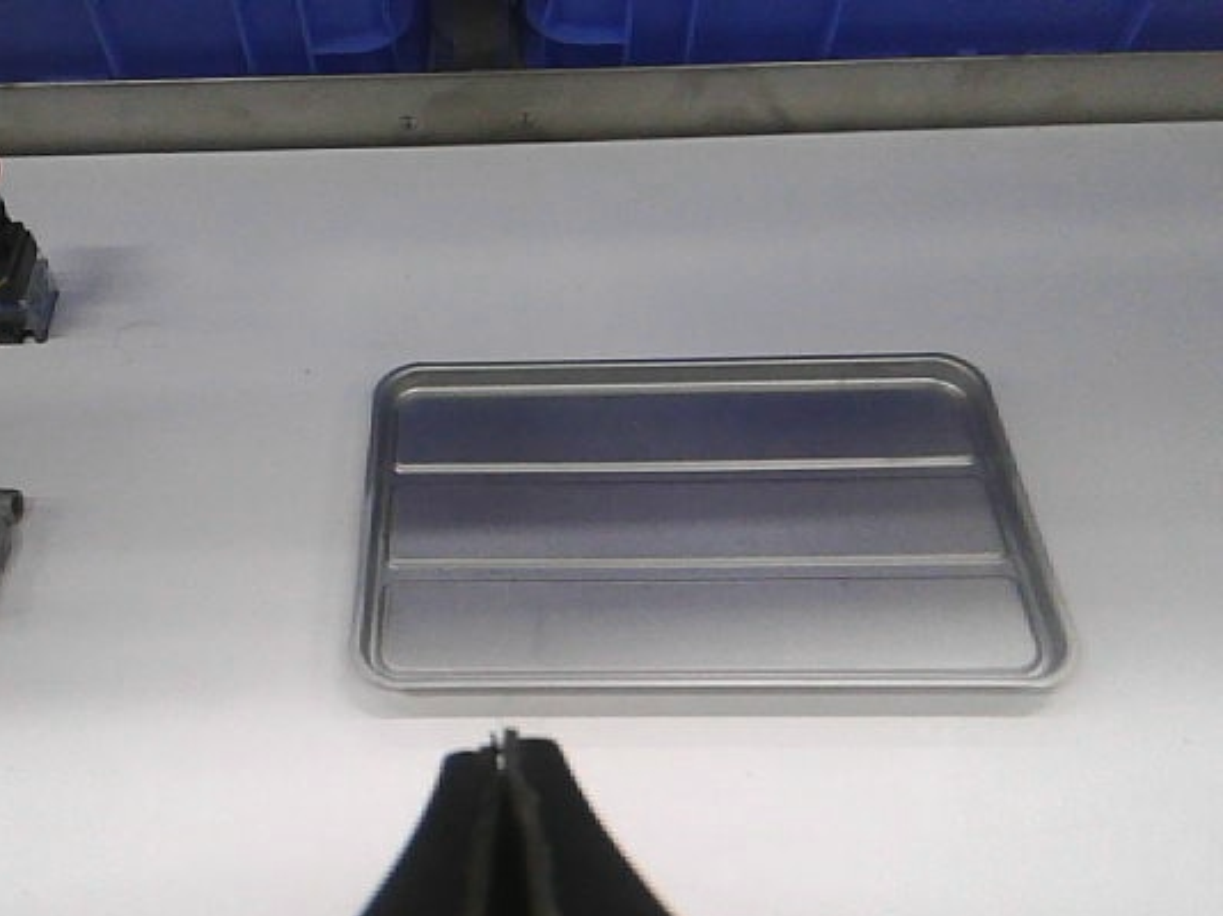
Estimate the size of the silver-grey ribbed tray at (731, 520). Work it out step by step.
True span ≈ 23.5 cm
Opposite edges: (365, 531), (1032, 520)
Span in pixels = √((1032 - 365)² + (531 - 520)²) = 667 px
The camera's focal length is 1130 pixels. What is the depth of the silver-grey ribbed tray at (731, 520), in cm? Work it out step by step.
Distance from the camera = focal length · true span / span in pixels = 1130 · 23.5 / 667 = 39.8 cm
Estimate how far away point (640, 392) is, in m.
0.45
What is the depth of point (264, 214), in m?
0.53
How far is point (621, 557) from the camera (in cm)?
40.2
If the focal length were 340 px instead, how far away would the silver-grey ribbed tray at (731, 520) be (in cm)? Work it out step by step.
Distance from the camera = focal length · true span / span in pixels = 340 · 23.5 / 667 = 12.0 cm
